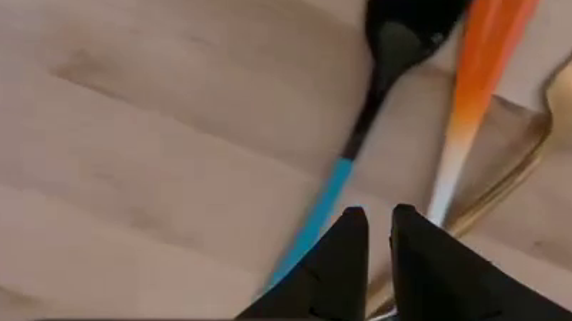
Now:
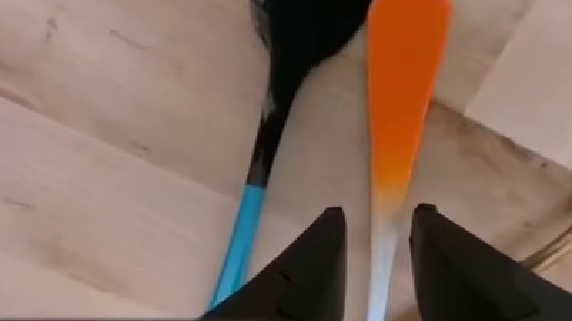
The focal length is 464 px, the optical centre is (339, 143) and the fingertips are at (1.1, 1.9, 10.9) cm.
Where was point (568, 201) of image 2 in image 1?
[529, 127]
